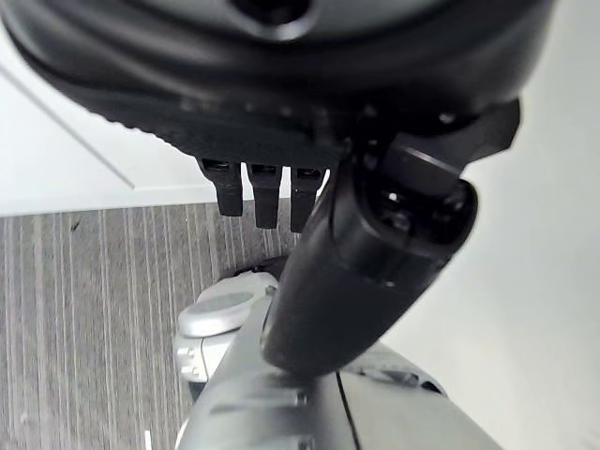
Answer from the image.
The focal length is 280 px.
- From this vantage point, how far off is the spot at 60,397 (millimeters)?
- about 519 mm
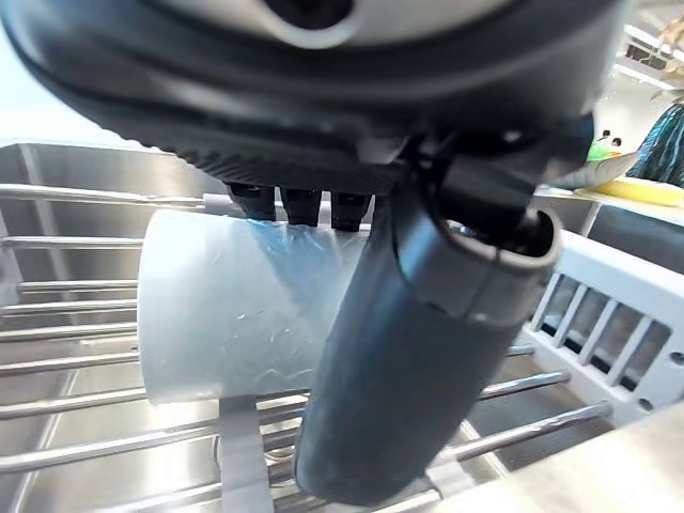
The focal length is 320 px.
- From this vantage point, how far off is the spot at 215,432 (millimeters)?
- about 109 mm
